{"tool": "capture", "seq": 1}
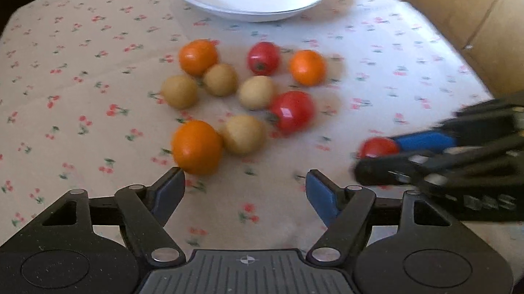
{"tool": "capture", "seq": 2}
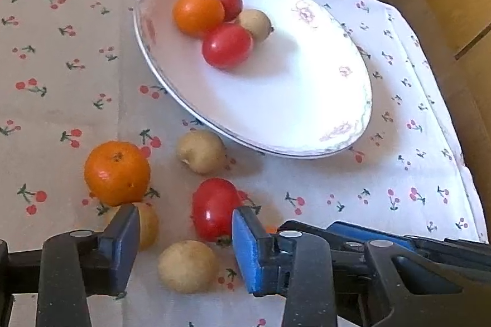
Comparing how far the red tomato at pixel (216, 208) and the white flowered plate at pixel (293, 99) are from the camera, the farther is the white flowered plate.
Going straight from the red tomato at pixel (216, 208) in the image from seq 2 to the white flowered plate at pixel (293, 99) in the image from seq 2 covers 5.0 inches.
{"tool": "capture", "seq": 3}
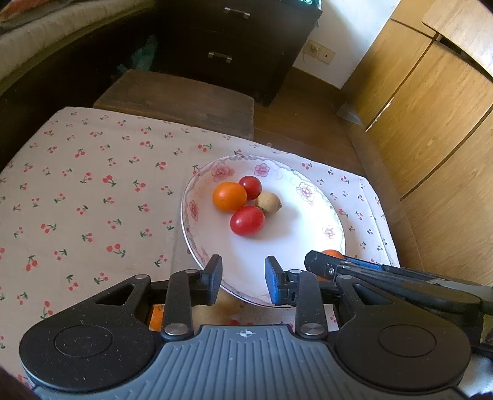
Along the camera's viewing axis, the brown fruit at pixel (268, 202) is 10.0 inches out.
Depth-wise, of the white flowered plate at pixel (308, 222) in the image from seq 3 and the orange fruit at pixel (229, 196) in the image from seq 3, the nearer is the orange fruit.
